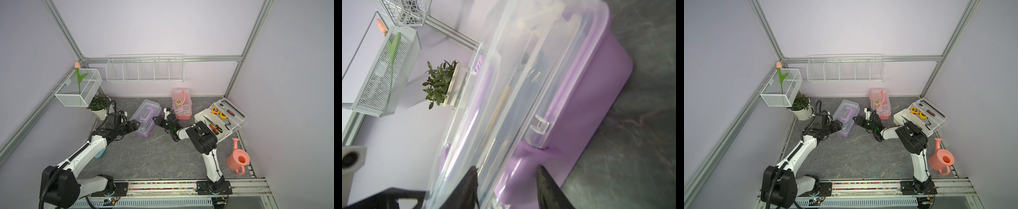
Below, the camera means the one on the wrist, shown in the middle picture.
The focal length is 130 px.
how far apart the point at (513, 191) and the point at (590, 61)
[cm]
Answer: 9.8
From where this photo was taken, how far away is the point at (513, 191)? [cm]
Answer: 9.7
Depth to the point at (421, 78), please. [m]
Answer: 0.528
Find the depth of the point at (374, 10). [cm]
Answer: 44.5
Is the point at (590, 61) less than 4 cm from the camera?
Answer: No.
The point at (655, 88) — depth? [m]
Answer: 0.100
